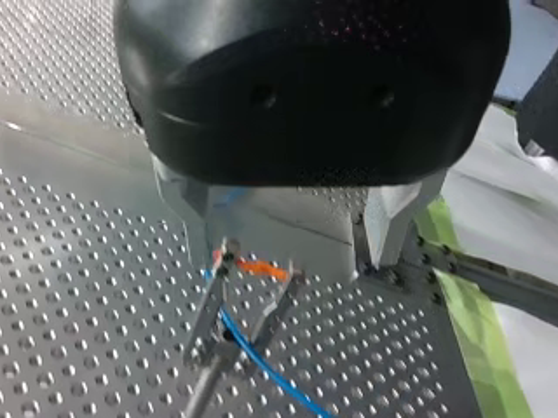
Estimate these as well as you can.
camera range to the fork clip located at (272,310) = 20.0cm
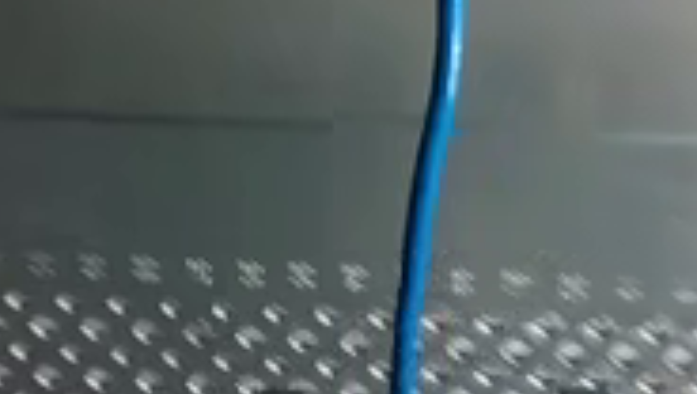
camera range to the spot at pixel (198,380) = 43.8cm
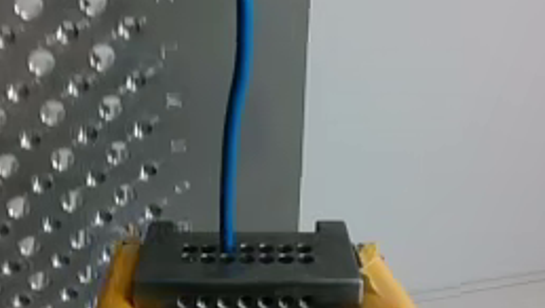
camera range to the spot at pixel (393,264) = 128.4cm
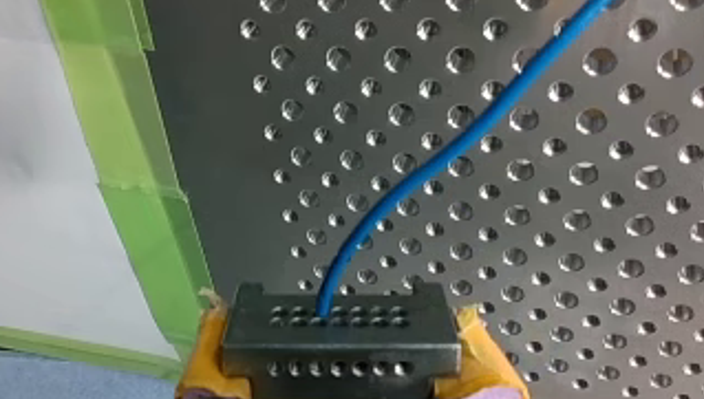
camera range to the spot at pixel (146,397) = 42.5cm
